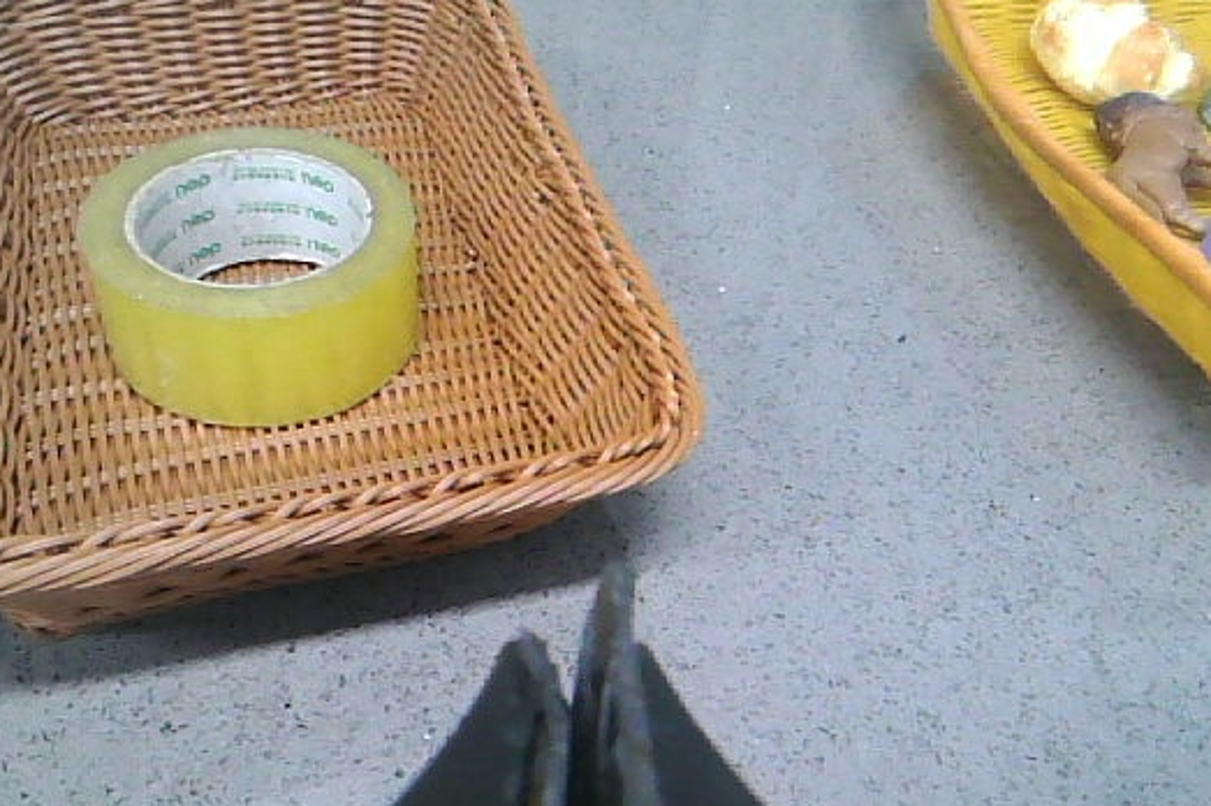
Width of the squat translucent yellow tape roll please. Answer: 10.2 centimeters
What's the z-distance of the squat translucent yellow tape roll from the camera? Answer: 36.8 centimeters
